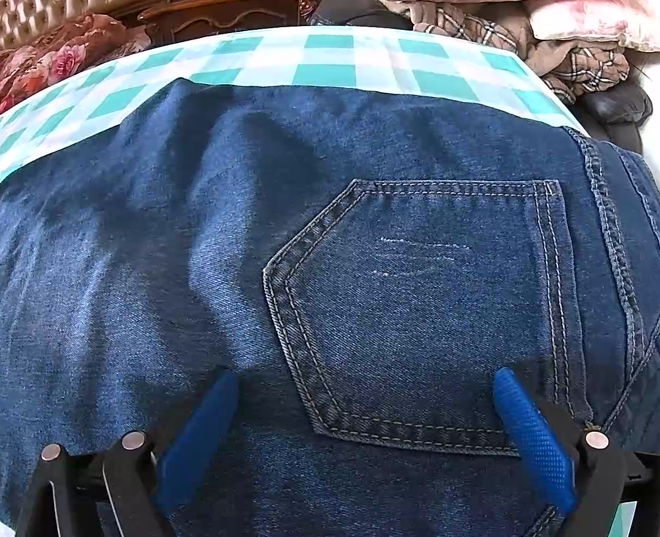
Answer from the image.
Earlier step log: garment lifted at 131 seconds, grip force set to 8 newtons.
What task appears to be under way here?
Handling or folding a garment

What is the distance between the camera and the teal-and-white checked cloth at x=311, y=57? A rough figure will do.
~30cm.

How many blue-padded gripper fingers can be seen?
There are two blue-padded gripper fingers.

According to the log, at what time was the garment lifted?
131 seconds

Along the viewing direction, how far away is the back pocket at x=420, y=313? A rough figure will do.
~12cm.

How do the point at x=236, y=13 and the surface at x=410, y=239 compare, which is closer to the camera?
The surface at x=410, y=239.

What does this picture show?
A gripper with two blue-padded fingers is held over dark blue denim jeans lying on a teal-and-white checked cloth, with fabrics and furniture in the background.

